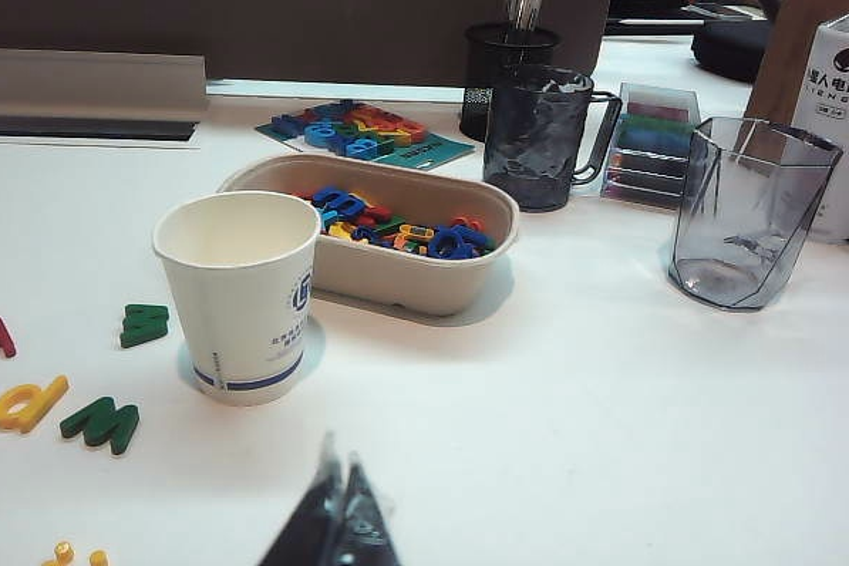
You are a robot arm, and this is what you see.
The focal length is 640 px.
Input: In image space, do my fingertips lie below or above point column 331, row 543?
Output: above
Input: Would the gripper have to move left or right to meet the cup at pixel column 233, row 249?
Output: left
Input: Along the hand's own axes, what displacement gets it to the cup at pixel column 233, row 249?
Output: left: 0.082 m, down: 0.103 m, forward: 0.212 m
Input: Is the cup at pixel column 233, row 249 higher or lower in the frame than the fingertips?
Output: higher
